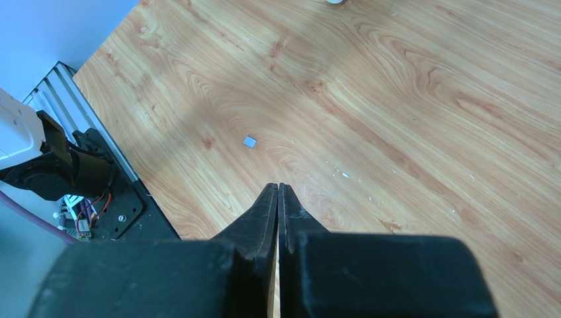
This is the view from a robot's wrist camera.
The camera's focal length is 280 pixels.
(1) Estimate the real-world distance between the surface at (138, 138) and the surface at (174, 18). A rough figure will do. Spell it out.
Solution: two hundred twenty-five millimetres
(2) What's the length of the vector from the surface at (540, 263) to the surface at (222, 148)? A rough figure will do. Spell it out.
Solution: three hundred sixty-four millimetres
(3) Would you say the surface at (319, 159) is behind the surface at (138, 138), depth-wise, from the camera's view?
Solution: no
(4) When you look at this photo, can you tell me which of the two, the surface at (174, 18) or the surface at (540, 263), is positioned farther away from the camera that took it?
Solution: the surface at (174, 18)
